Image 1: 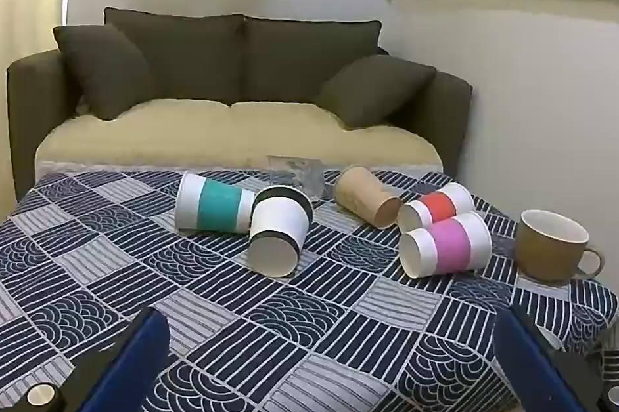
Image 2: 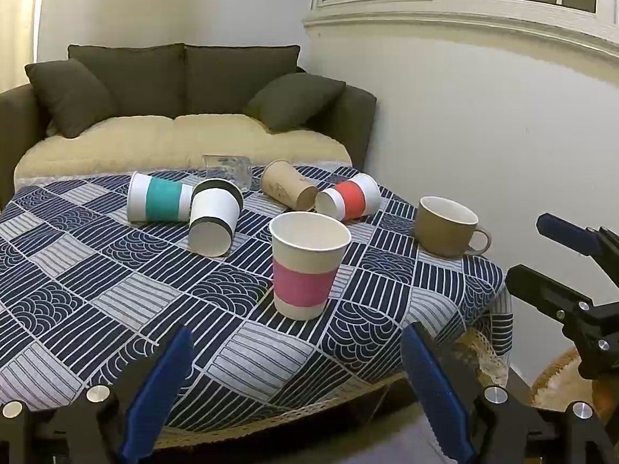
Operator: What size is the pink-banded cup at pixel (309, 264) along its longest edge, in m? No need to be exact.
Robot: 0.11
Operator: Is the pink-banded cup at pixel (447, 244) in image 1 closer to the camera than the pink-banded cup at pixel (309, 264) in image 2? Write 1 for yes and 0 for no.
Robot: 0
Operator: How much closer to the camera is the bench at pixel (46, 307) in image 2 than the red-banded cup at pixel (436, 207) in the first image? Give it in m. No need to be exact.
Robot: 0.26
